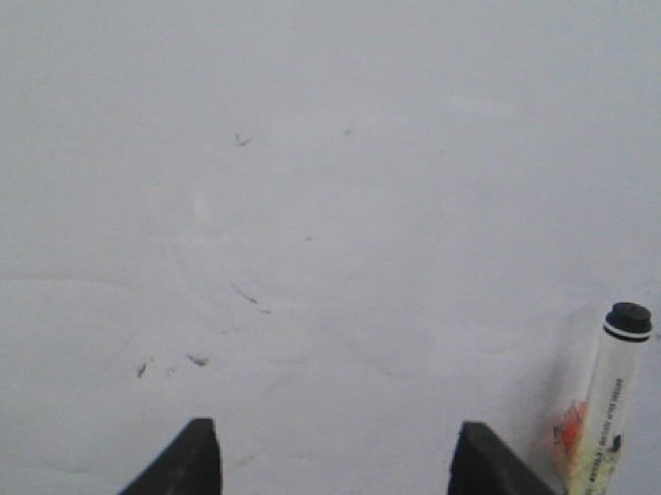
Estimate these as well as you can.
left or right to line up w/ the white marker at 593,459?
Measured against the claw, the white marker at 593,459 lies right.

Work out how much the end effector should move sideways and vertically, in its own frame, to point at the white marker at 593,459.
The alignment correction needed for the white marker at 593,459 in the gripper's frame is 10 centimeters right and 8 centimeters down.

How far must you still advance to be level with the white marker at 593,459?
Along the gripper's pointing direction, the white marker at 593,459 lies ahead of the fingertips by 12 centimeters.

